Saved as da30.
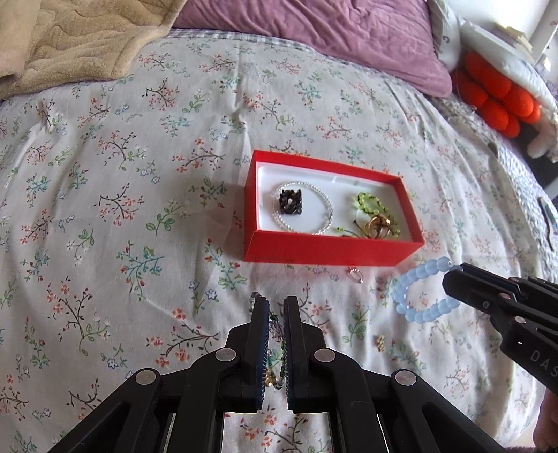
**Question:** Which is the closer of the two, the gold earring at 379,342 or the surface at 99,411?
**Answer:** The surface at 99,411.

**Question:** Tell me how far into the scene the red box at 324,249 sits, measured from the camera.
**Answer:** About 23.0 centimeters.

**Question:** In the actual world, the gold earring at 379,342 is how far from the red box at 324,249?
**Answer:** About 11.5 centimeters.

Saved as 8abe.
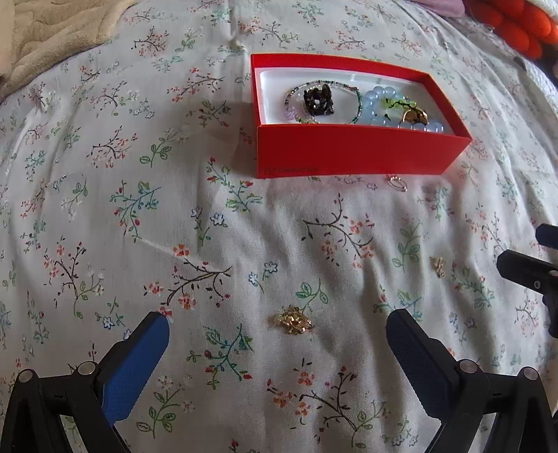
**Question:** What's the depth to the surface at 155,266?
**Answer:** About 16.0 centimeters.

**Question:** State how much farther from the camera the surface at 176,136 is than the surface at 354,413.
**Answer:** About 6.8 centimeters.

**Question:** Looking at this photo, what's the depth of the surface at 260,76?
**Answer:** About 18.4 centimeters.

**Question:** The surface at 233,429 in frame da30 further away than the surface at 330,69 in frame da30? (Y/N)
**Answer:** N.

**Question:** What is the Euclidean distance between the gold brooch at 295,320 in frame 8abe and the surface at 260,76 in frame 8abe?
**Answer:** About 19.0 centimeters.

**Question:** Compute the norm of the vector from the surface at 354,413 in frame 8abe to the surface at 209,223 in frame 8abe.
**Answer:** About 16.2 centimeters.

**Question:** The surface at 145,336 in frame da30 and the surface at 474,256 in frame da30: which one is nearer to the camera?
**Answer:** The surface at 145,336 in frame da30.

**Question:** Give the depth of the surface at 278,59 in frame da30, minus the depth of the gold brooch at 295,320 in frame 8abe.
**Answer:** 22.8 centimeters.

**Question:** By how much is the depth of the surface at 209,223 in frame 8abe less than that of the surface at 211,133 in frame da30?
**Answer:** 13.2 centimeters.

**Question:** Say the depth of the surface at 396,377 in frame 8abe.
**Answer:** About 14.0 centimeters.

